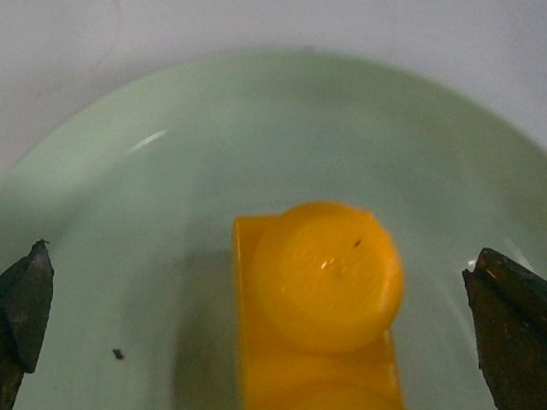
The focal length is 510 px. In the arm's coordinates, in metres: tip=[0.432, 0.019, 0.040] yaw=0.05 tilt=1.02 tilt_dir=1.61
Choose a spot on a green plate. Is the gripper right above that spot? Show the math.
Green plate: at (114, 213)
Spot straight below the gripper: (256, 275)
Error right in the image ≈ -0.036 m
Error up in the image ≈ 0.027 m
Image right, in the arm's axes = (cos(yaw), sin(yaw)) = (cos(0.05), sin(0.05)) = (0.999, 0.050)
Image up, in the arm's axes = (-sin(yaw), cos(yaw)) = (-0.050, 0.999)
Move = error right * image right + error up * image up = -0.036 * (0.999, 0.050) + 0.027 * (-0.050, 0.999) = (-0.037, 0.025) m
New position = tip + move = (0.432, 0.019) + (-0.037, 0.025) = (0.395, 0.044) m
Distance to move = sqrt((-0.037)^2 + 0.025^2) = 0.045 m
Lined up (within 0.02 m)? 0.045 >= 0.02, so no
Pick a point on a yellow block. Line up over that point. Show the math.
Yellow block: at (321, 327)
Spot straight below the gripper: (256, 275)
Error right in the image ≈ 0.009 m
Error up in the image ≈ -0.012 m
Image right, in the arm's axes = (cos(yaw), sin(yaw)) = (cos(0.05), sin(0.05)) = (0.999, 0.050)
Image up, in the arm's axes = (-sin(yaw), cos(yaw)) = (-0.050, 0.999)
Move = error right * image right + error up * image up = 0.009 * (0.999, 0.050) + (-0.012) * (-0.050, 0.999) = (0.010, -0.012) m
New position = tip + move = (0.432, 0.019) + (0.010, -0.012) = (0.442, 0.007) m
Distance to move = sqrt(0.010^2 + (-0.012)^2) = 0.016 m
Lined up already (within 0.02 m)? 0.016 < 0.02, so yes
